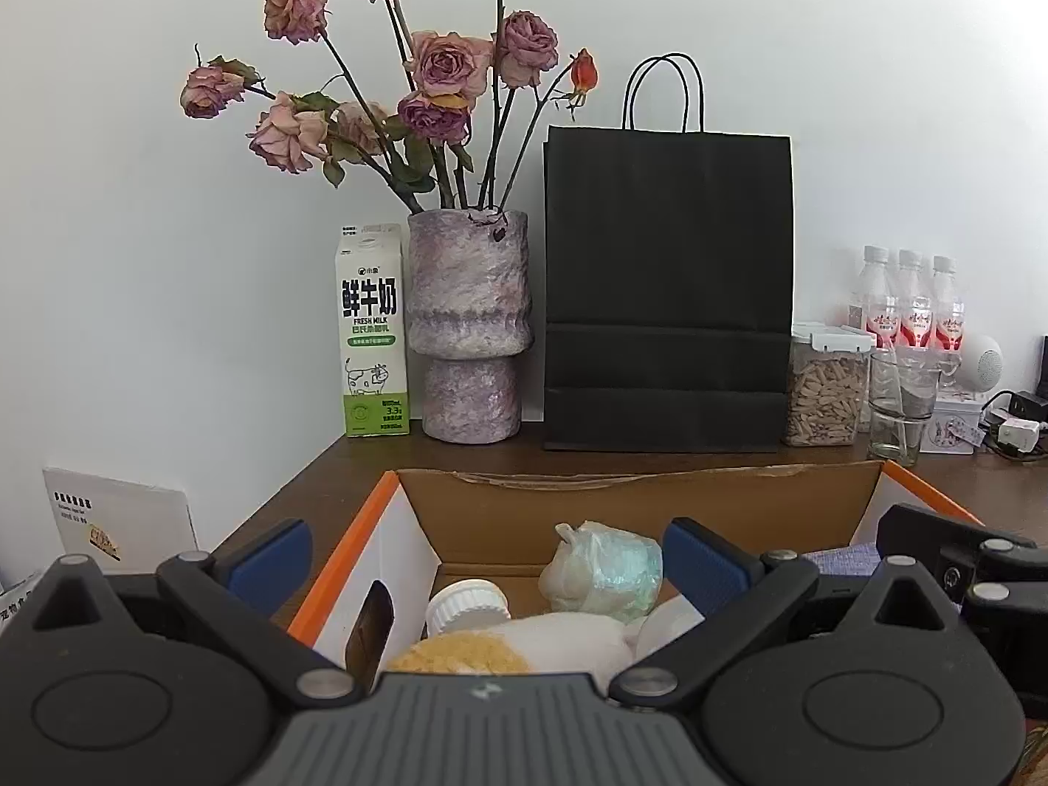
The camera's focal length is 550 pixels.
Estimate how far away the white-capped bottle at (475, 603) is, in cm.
26.5
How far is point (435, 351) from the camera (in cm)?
56.3
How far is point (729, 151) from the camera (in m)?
0.488
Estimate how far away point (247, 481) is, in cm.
78.6
